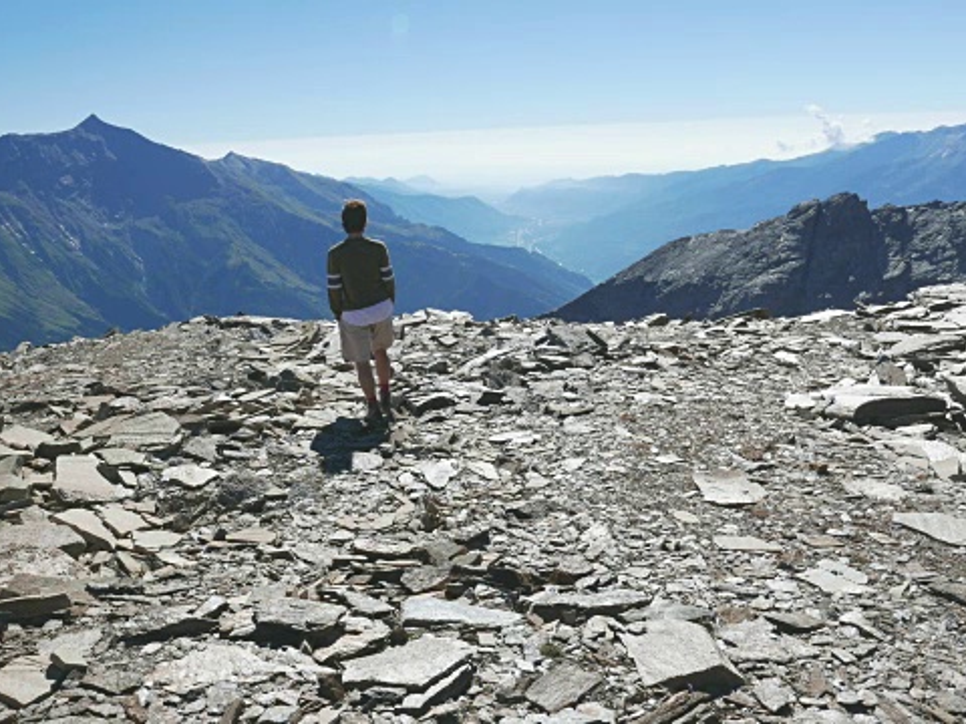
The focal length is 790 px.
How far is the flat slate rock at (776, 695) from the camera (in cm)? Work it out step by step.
Edges: (753, 695), (794, 695)
Actual span ≈ 29.6 cm
Span in pixels = 794 - 753 = 41 px
Depth = focal length × actual span / span in pixels = 790 × 29.6 / 41 = 570.3 cm
